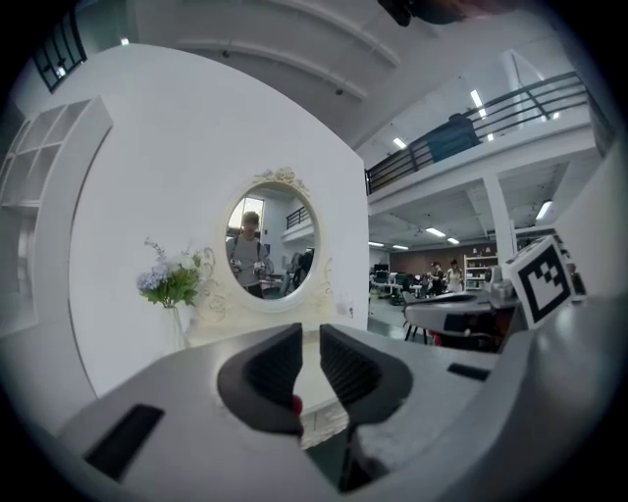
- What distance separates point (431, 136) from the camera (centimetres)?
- Around 202.7 cm.
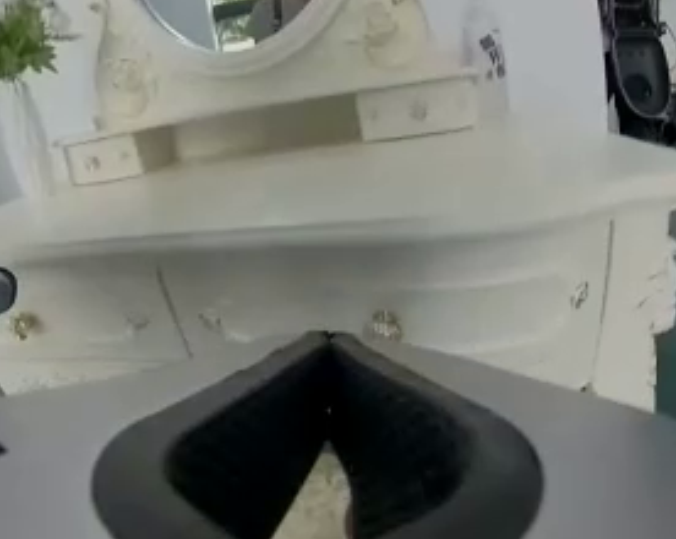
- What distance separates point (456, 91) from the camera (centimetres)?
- Around 46.6 cm.
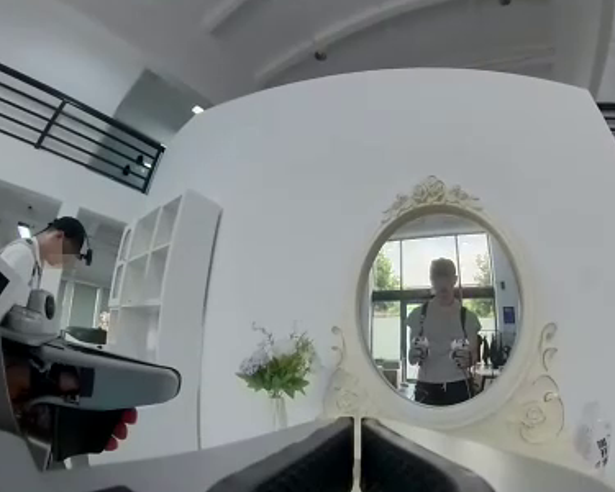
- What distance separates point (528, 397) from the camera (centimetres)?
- Around 35.7 cm.
